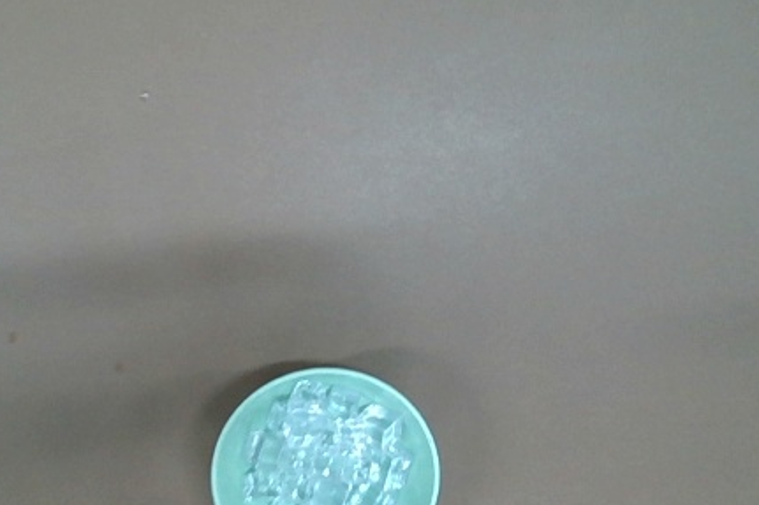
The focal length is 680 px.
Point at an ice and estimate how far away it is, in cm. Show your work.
Location: (326, 458)
Edge pixels: (262, 427), (397, 492)
Apparent size = √((397 - 262)² + (492 - 427)²) = 150 px
Physical size ≈ 9.4 cm
Distance = focal length × physical size / apparent size = 680 × 9.4 / 150 = 42.6 cm
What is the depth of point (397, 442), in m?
0.425
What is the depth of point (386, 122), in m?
0.421
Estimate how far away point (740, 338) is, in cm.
44.4
